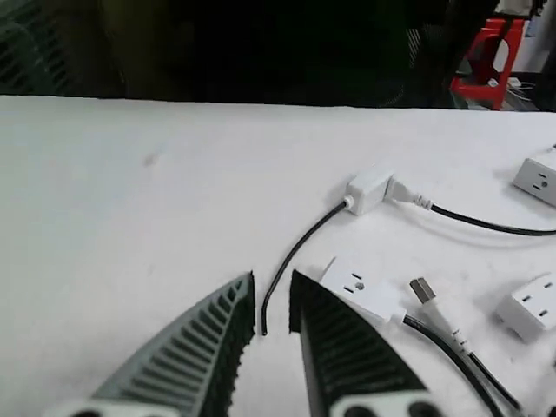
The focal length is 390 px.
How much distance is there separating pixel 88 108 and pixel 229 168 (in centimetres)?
20.5

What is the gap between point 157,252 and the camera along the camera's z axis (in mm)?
294

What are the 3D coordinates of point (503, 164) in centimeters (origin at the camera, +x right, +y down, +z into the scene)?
(21.8, -4.3, 38.2)

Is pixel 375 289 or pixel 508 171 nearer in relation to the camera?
pixel 375 289

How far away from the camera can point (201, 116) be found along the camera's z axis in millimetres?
441

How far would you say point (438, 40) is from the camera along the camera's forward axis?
0.651 metres

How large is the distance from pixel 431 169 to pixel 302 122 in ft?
0.475

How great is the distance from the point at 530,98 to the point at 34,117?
2.166 m

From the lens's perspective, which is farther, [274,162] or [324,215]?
[274,162]

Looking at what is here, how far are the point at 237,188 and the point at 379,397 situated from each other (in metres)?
0.283

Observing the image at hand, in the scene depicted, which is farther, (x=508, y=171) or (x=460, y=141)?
(x=460, y=141)

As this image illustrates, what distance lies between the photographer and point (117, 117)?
1.434 ft

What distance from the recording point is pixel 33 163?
37.2 centimetres

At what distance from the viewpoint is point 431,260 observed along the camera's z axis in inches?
11.55

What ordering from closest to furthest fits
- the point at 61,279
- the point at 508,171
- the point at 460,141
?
the point at 61,279
the point at 508,171
the point at 460,141

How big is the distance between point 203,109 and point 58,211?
199mm

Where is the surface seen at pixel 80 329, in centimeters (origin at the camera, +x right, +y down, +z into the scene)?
(-12.4, 7.5, 24.7)

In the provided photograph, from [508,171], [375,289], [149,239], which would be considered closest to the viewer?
[375,289]

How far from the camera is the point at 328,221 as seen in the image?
32.2cm

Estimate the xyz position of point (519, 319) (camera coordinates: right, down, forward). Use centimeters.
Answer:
(15.0, 6.8, 24.5)

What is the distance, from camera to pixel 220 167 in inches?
14.64

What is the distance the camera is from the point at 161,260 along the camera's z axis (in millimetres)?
288

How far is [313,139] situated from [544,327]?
258 mm
